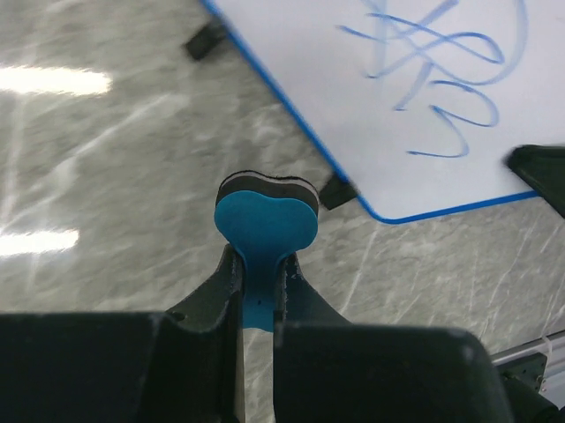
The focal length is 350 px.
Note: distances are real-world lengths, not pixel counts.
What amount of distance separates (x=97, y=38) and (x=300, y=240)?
189mm

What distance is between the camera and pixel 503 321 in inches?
17.65

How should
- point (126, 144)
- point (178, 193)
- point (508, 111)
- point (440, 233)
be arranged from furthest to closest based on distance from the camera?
point (440, 233) > point (178, 193) > point (126, 144) > point (508, 111)

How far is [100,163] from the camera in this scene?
0.739 ft

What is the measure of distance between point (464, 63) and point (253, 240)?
17.2 centimetres

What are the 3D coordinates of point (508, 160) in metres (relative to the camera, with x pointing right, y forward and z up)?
(0.144, 0.217, 0.034)

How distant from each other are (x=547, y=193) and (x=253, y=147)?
0.192 meters

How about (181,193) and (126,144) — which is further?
(181,193)

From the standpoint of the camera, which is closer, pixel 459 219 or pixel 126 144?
pixel 126 144

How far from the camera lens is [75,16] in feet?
0.662

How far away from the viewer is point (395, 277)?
353 mm

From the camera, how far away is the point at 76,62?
0.680 ft

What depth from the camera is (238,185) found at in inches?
4.64

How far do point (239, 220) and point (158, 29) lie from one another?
17.2cm

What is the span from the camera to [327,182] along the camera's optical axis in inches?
11.50

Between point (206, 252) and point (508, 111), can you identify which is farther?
point (206, 252)

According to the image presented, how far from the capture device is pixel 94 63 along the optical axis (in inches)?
8.31

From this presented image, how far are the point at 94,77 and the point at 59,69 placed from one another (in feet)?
0.062

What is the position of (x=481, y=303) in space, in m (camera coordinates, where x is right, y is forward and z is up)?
(0.246, 0.420, -0.111)

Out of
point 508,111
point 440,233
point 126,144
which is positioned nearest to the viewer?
point 508,111

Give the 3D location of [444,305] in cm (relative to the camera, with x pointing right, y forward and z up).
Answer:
(18.7, 39.4, -10.5)

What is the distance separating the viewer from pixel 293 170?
0.281 m

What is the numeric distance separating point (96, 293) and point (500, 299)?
45.4 centimetres
